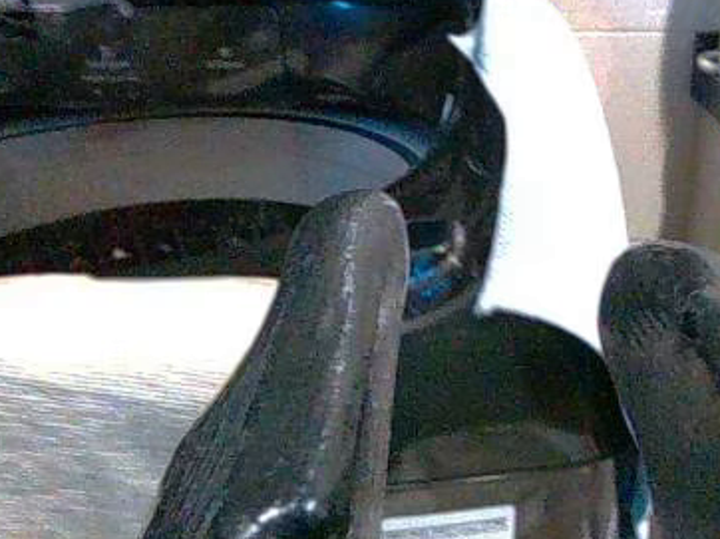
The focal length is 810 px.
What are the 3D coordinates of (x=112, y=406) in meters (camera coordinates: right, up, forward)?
(-0.072, -0.040, 0.251)

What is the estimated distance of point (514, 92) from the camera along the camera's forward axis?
0.317m

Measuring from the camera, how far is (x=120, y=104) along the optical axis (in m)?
0.648

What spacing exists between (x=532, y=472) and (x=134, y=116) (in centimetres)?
48.8

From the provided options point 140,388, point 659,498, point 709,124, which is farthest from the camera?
point 709,124

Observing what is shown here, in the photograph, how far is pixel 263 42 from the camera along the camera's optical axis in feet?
1.975

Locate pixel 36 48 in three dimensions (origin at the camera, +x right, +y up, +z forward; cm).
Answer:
(-24.4, 16.9, 62.8)

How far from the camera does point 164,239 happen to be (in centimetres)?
72.8

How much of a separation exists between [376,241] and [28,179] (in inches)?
26.20

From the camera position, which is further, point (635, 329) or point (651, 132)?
point (651, 132)

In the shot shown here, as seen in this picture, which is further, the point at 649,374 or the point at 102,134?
the point at 102,134

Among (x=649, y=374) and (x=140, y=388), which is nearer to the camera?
(x=649, y=374)

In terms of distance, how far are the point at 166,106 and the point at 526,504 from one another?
477mm

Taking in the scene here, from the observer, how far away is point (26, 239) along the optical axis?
72.0cm

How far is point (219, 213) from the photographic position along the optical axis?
2.348 feet

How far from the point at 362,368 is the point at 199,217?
664 mm

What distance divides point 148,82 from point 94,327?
0.404 metres

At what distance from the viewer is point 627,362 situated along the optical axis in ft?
0.309

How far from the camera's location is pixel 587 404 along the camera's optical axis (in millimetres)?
257

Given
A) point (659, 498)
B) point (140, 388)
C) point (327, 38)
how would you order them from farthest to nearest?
point (327, 38)
point (140, 388)
point (659, 498)

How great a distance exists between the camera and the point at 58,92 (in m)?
0.644

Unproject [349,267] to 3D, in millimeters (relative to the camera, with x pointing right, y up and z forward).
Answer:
(-1, 0, 84)

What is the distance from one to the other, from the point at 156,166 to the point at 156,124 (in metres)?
0.044
